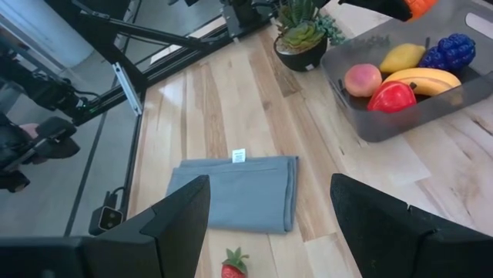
To reach the cloth at (252, 184), which vertical direction in the picture must the banana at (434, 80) travel?
down
To get the banana over to the cloth at (252, 184), would it have to go right or left in the image?
left
When the small red strawberry at (233, 262) is moved to the banana, is the motion up or down in the image?
up
Tell me if the small red strawberry at (233, 262) is on the right or left side of the gripper as shown in the photo.
left
If the camera-carrying gripper advances 40 centimetres, do the fingertips stop short of the point even with the banana? Return a boolean.
False
Does the gripper undershoot the small red strawberry at (233, 262) with its fingertips when it advances 6 centimetres in its pointing direction? Return a boolean.
True
